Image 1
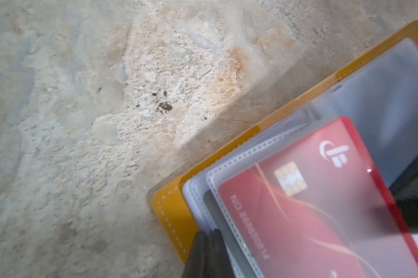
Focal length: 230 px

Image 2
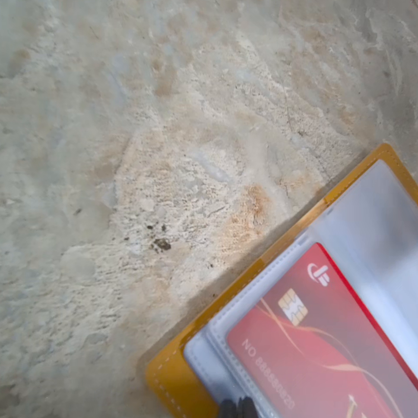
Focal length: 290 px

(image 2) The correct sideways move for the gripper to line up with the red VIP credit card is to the right.
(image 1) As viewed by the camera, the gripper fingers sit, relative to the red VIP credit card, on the left.
